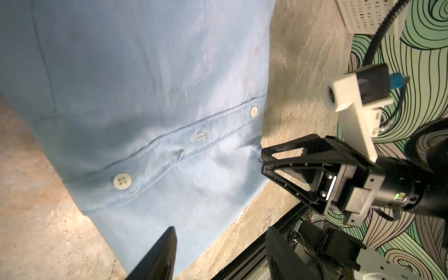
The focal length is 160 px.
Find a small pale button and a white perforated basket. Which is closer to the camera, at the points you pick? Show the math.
Small pale button: at (122, 179), depth ≈ 12.0 cm
White perforated basket: at (363, 14), depth ≈ 35.7 cm
Comparison: 12.0 < 35.7
Closer: small pale button
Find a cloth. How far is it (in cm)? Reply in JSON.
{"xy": [134, 83], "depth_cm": 11.1}
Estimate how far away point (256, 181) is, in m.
0.223
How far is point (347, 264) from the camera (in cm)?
34.8
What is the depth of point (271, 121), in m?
0.291
